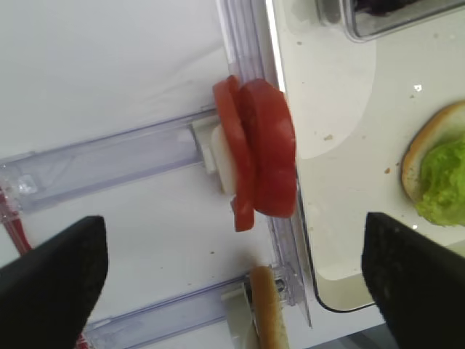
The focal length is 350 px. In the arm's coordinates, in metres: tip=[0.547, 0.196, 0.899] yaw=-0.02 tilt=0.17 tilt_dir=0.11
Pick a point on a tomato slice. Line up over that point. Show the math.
Tomato slice: at (227, 89)
Spot straight below the gripper: (209, 162)
Offset right in the image ~ 0.011 m
Offset up in the image ~ 0.037 m
Image right, in the arm's axes = (cos(yaw), sin(yaw)) = (cos(-0.02), sin(-0.02)) = (1.000, -0.020)
Image up, in the arm's axes = (-sin(yaw), cos(yaw)) = (0.020, 1.000)
Move = offset right * image right + offset up * image up = 0.011 * (1.000, -0.020) + 0.037 * (0.020, 1.000) = (0.012, 0.037) m
New position = tip + move = (0.547, 0.196) + (0.012, 0.037) = (0.559, 0.233) m
Distance to move = sqrt(0.012**2 + 0.037**2) = 0.039 m
Lined up before moving (within 0.02 m)? 0.039 >= 0.02, so no
